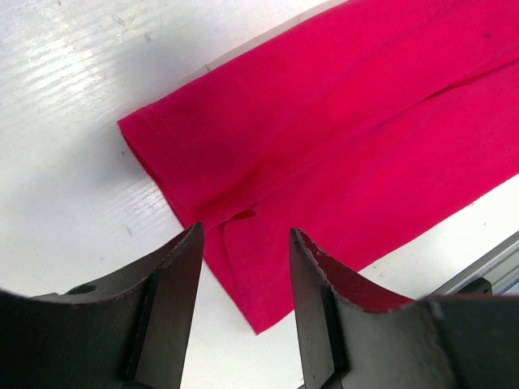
How far is the red cloth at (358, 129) from where the fingertips are? About 131 mm.
